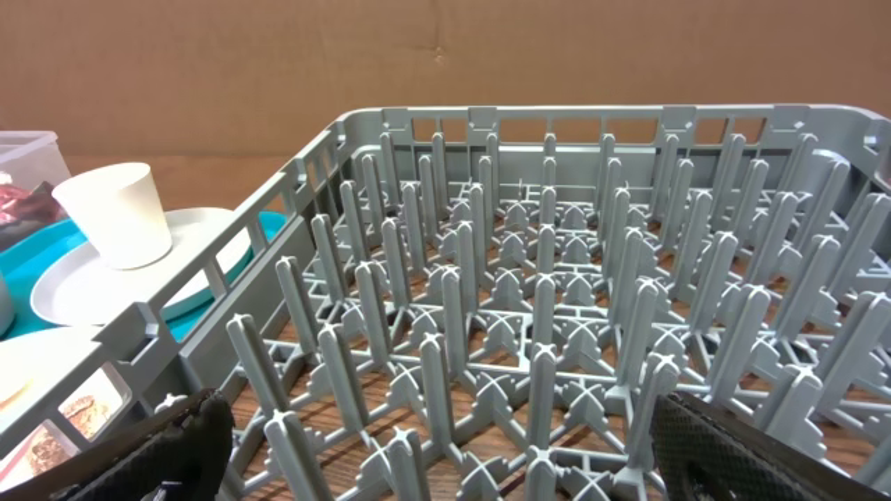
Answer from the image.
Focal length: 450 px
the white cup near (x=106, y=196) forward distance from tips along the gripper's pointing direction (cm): 30
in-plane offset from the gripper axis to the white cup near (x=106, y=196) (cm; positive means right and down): [-29, 5]
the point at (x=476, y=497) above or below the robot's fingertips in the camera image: below
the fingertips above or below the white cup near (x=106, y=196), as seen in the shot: below
